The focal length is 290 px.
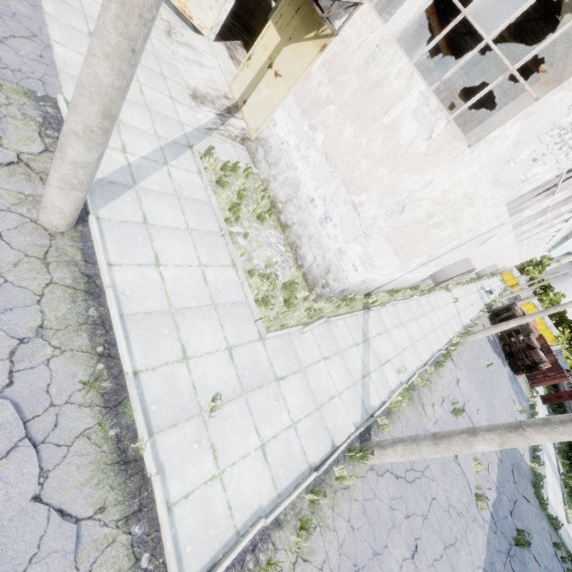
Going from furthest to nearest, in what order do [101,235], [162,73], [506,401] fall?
[506,401]
[162,73]
[101,235]

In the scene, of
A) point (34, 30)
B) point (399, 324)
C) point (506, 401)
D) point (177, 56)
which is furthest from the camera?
point (506, 401)

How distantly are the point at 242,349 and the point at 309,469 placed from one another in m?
2.90

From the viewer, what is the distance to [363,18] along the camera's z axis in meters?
7.70

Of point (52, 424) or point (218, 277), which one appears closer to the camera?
point (52, 424)

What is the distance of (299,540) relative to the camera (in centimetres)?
505

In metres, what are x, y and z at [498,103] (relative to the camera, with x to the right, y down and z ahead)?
(18.58, -16.00, 25.03)

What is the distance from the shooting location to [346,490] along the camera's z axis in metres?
6.52

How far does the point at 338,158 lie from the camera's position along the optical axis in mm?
8352

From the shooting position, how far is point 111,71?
306 centimetres

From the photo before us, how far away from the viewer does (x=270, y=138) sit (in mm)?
9992

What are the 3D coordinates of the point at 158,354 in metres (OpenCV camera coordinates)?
(-2.24, 1.20, 5.02)

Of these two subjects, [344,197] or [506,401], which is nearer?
[344,197]

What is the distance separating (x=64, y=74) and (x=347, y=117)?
22.7ft

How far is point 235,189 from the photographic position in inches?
348

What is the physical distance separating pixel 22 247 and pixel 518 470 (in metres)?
22.0

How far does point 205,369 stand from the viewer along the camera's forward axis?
5.50 meters

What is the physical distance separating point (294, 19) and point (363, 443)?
12.9m

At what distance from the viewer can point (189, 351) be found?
5.45m

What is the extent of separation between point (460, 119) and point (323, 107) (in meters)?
21.6

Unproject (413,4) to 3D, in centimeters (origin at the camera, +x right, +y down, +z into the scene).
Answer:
(307, -680, 690)

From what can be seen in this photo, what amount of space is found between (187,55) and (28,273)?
1059 cm

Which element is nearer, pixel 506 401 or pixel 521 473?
pixel 521 473
